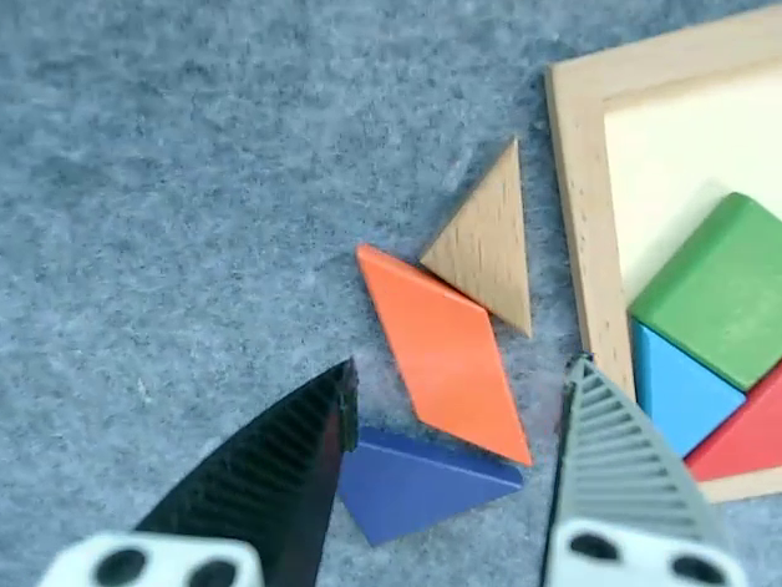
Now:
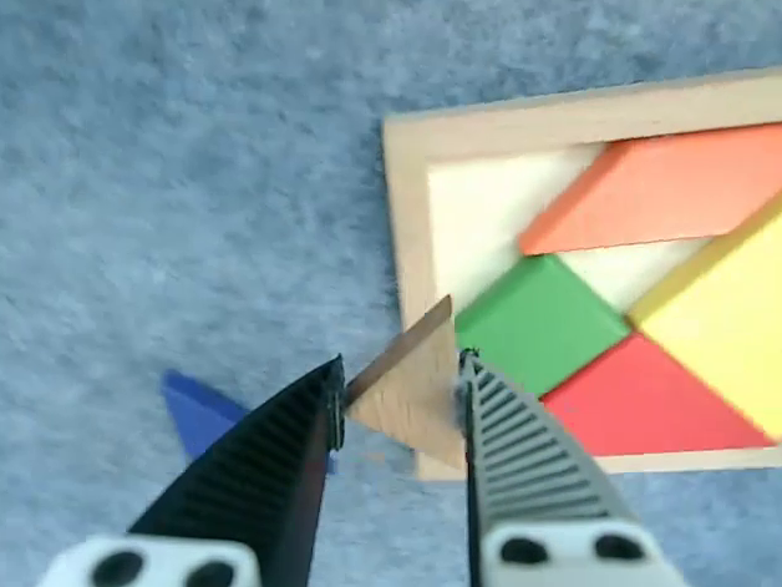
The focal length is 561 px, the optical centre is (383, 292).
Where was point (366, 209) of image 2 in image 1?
[527, 178]
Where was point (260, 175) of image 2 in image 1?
[407, 152]
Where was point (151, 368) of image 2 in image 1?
hidden
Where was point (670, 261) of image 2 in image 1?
out of view
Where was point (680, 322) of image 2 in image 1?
out of view
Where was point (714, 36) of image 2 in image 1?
out of view
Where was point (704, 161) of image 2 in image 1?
out of view
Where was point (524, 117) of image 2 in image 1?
[707, 34]
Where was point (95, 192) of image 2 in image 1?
[230, 196]
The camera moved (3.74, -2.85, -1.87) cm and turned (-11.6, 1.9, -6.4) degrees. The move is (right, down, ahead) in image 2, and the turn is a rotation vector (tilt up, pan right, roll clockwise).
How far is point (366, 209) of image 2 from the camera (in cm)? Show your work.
Same point in image 1: (527, 178)
Lens distortion: small
Without the rotation = (527, 178) rotated by (11.6, -1.9, 6.4) degrees = (534, 72)
Parallax in x = 534 - 366 = 168 px
Pixels from centre = 534 - 383 = 151 px
Depth = (focal length * move right - pixels from centre * move ahead) / parallax = (561 * 3.74 - 151 * (-1.87)) / 168 = (2098.14 - (-282.37)) / 168 = 2380.51 / 168 = 14.2 cm
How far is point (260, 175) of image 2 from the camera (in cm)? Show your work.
Same point in image 1: (407, 152)
Lens distortion: small
Without the rotation = (407, 152) rotated by (11.6, -1.9, 6.4) degrees = (413, 26)
Parallax in x = 413 - 260 = 153 px
Pixels from centre = 413 - 383 = 30 px
Depth = (focal length * move right - pixels from centre * move ahead) / parallax = (561 * 3.74 - 30 * (-1.87)) / 153 = (2098.14 - (-56.1)) / 153 = 2154.24 / 153 = 14.1 cm
